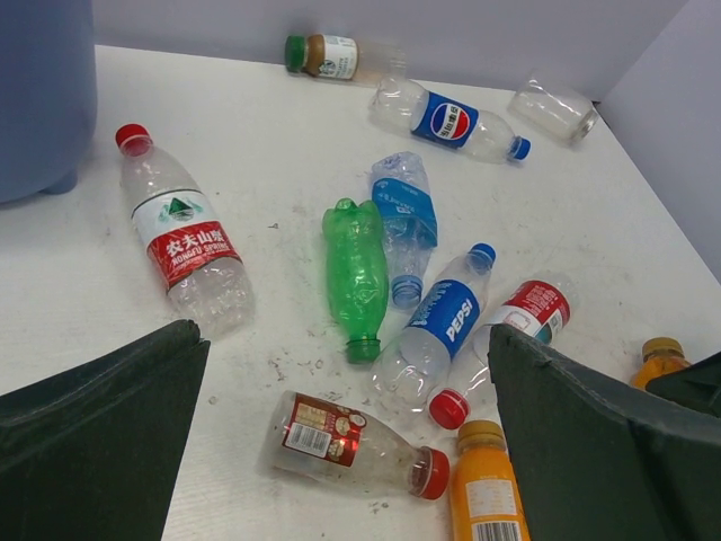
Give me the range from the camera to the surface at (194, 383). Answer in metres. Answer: About 0.141 metres
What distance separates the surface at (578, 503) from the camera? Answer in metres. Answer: About 0.086 metres
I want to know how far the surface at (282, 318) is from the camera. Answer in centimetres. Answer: About 46.5 centimetres
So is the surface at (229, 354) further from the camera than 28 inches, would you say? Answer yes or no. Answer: No
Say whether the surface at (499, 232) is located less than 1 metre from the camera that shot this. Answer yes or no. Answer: Yes
